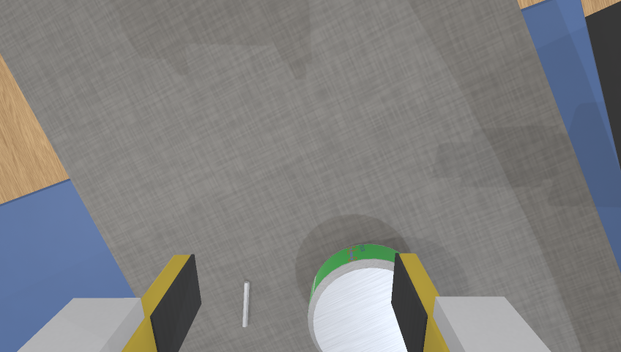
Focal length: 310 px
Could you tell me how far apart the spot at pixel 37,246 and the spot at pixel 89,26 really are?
17.8 centimeters
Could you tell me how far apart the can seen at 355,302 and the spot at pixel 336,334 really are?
2.5 centimeters
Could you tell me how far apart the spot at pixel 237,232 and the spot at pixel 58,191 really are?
14.5 centimeters
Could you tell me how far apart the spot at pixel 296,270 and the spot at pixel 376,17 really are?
18.6 centimeters
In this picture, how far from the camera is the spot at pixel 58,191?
24.5 centimeters
